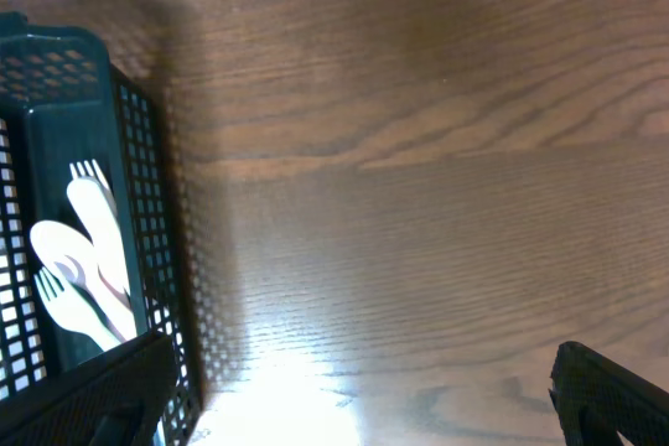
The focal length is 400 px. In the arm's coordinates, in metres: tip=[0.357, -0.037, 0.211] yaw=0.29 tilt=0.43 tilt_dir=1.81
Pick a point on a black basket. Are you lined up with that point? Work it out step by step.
Black basket: pixel (60, 112)
Spot straight below the gripper: (354, 265)
Error right in the picture: about -0.226 m
Error up in the picture: about 0.117 m
Picture right, in the arm's axes = (cos(yaw), sin(yaw)) = (cos(0.29), sin(0.29)) = (0.958, 0.286)
Picture up, in the arm's axes = (-sin(yaw), cos(yaw)) = (-0.286, 0.958)
Move = error right * picture right + error up * picture up = -0.226 * (0.958, 0.286) + 0.117 * (-0.286, 0.958) = (-0.250, 0.047) m
Goal = tip + move = (0.357, -0.037) + (-0.250, 0.047) = (0.107, 0.010) m
Length of the move = sqrt((-0.250)^2 + 0.047^2) = 0.254 m
Lined up (within 0.02 m)? 0.254 >= 0.02, so no
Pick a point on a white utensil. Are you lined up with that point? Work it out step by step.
White utensil: pixel (71, 311)
Spot straight below the gripper: (354, 265)
Error right in the picture: about -0.203 m
Error up in the picture: about -0.031 m
Picture right, in the arm's axes = (cos(yaw), sin(yaw)) = (cos(0.29), sin(0.29)) = (0.958, 0.286)
Picture up, in the arm's axes = (-sin(yaw), cos(yaw)) = (-0.286, 0.958)
Move = error right * picture right + error up * picture up = -0.203 * (0.958, 0.286) + (-0.031) * (-0.286, 0.958) = (-0.186, -0.088) m
Goal = tip + move = (0.357, -0.037) + (-0.186, -0.088) = (0.171, -0.125) m
Length of the move = sqrt((-0.186)^2 + (-0.088)^2) = 0.206 m
Lined up (within 0.02 m)? 0.206 >= 0.02, so no
